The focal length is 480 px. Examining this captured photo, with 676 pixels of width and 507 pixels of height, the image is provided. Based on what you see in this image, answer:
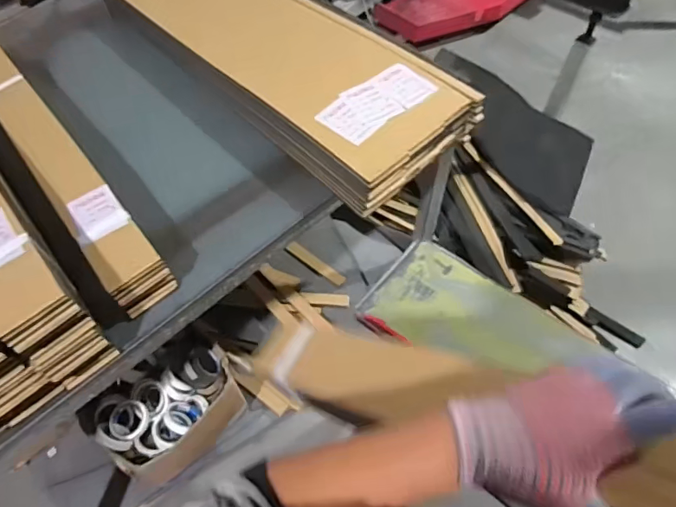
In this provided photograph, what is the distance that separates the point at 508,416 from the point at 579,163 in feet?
5.169

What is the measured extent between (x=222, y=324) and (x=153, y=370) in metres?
0.329

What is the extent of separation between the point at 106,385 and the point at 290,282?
76.6 cm

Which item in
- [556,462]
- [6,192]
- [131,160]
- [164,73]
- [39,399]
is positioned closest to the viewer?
[556,462]

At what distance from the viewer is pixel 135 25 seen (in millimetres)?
1251

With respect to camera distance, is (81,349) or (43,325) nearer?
(43,325)

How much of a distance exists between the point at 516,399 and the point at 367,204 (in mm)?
521

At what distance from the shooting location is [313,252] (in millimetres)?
1631

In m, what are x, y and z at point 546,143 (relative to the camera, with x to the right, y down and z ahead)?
(0.737, -0.391, 1.839)

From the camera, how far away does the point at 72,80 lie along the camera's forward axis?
3.641 feet

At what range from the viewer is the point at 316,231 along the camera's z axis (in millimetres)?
1639

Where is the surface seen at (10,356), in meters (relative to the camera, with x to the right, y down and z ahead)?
(-0.425, 0.134, 0.583)

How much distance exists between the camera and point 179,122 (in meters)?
1.057

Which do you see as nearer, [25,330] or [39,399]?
[25,330]

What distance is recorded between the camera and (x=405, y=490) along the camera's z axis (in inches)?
14.27

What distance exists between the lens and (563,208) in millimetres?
1845

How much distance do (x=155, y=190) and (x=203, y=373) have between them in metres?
0.495

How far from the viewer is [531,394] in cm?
38.3

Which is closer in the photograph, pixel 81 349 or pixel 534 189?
pixel 81 349

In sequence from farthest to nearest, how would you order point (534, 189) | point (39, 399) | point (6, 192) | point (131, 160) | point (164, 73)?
point (534, 189), point (164, 73), point (131, 160), point (6, 192), point (39, 399)

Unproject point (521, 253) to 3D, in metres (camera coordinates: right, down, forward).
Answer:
(0.591, 0.005, 1.652)

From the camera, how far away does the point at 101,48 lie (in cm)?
119.7

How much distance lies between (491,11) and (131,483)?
2.668 m
